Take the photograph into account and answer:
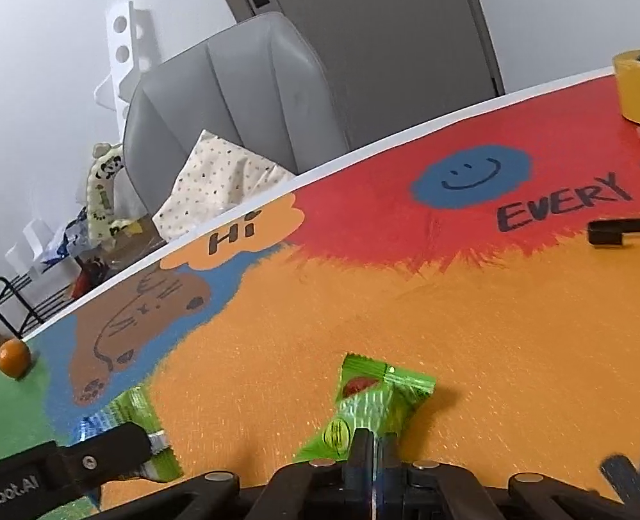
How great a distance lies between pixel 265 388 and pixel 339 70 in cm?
170.0

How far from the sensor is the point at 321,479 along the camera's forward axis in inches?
3.75

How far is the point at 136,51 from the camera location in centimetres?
158.6

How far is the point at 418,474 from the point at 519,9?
5.267ft

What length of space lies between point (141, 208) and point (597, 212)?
164.0cm

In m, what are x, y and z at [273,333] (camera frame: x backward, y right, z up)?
(-0.301, -0.030, -0.046)

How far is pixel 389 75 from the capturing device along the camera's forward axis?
5.839ft

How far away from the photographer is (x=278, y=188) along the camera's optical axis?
19.02 inches

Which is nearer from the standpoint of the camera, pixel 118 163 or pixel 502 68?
pixel 118 163

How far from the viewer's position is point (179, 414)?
27.9cm

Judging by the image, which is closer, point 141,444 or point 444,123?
point 141,444

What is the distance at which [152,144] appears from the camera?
3.154ft

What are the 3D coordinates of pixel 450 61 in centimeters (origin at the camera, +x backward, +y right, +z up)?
(-175.9, 49.4, 80.6)

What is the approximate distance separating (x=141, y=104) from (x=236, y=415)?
88.7 cm

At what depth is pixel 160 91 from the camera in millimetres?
958

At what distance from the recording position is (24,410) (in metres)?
0.385

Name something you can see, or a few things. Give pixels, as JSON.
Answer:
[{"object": "bright green snack packet", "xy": [364, 401]}]

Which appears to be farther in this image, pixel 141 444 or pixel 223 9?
pixel 223 9
